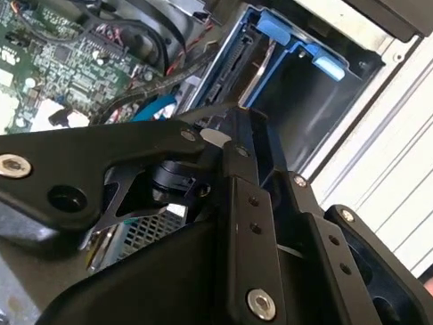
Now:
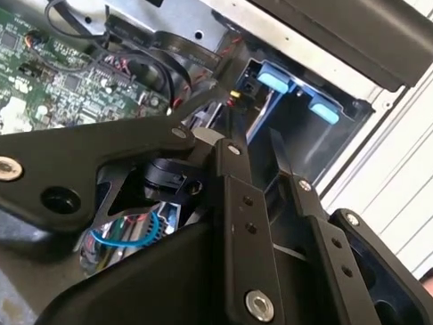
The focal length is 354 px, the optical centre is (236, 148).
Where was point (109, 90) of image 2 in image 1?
[100, 62]
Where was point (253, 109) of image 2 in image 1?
[251, 65]
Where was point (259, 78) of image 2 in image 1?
[258, 28]
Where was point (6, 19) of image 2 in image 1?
out of view
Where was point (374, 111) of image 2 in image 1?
[384, 64]
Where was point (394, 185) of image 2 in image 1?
[398, 172]
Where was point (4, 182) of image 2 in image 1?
on the gripper
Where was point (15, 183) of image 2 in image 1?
on the gripper
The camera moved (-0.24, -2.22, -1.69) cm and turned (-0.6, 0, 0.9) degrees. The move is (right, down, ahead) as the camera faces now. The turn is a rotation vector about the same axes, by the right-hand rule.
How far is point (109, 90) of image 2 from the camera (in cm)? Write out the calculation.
Same point in image 1: (100, 62)
Lens distortion: small
Corrected for the turn = (100, 62) rotated by (0.6, 0, -0.9) degrees = (98, 60)
Disparity in y = 60 − 90 = -30 px
Pixels from centre = 60 − 148 = -88 px
Depth = (focal length × move down − pixels from centre × move ahead) / disparity = (354 × (-2.22) − (-88) × (-1.69)) / (-30) = (-785.88 − 148.72) / (-30) = -934.6 / (-30) = 31.2 cm
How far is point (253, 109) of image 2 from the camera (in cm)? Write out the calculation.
Same point in image 1: (251, 65)
Lens distortion: small
Corrected for the turn = (251, 65) rotated by (0.6, 0, -0.9) degrees = (250, 61)
Disparity in y = 61 − 109 = -48 px
Pixels from centre = 61 − 148 = -87 px
Depth = (focal length × move down − pixels from centre × move ahead) / disparity = (354 × (-2.22) − (-87) × (-1.69)) / (-48) = (-785.88 − 147.03) / (-48) = -932.91 / (-48) = 19.4 cm
